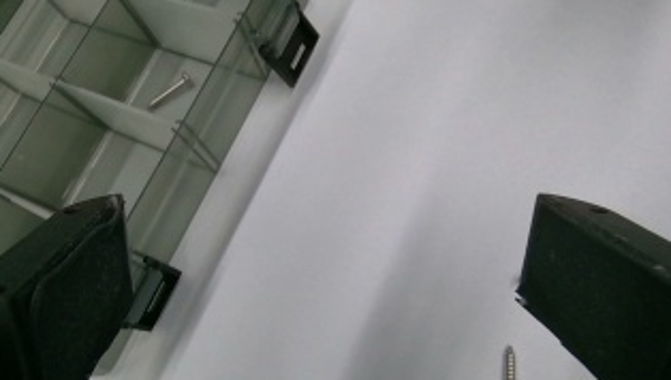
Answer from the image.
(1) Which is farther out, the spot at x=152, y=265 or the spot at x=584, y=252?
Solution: The spot at x=152, y=265 is farther.
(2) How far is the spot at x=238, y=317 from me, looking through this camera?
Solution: Looks like 7.0 in.
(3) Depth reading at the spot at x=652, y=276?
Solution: Approximately 2.7 in.
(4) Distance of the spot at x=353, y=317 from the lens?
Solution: Somewhere near 6.8 in.
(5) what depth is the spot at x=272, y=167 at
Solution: 7.8 in.
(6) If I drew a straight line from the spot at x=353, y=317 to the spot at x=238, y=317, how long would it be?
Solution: ~1.8 in
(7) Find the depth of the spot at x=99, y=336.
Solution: Maybe 3.1 in.
